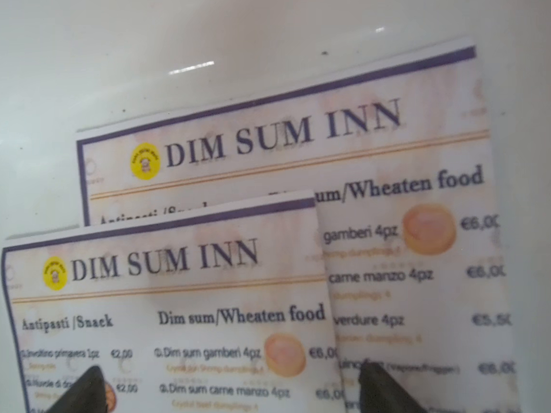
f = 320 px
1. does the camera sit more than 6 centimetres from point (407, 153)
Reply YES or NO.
YES
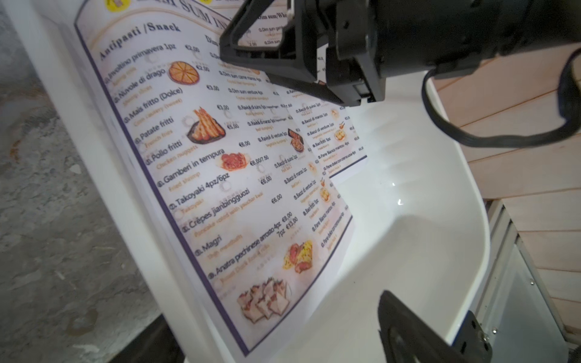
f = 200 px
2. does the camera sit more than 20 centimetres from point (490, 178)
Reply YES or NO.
YES
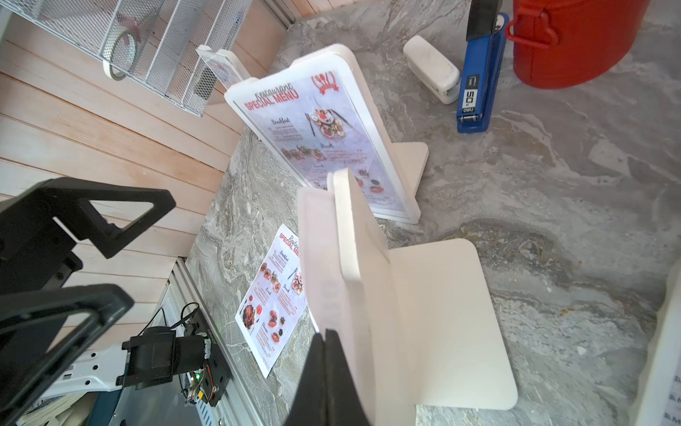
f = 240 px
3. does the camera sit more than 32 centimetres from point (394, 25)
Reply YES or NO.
YES
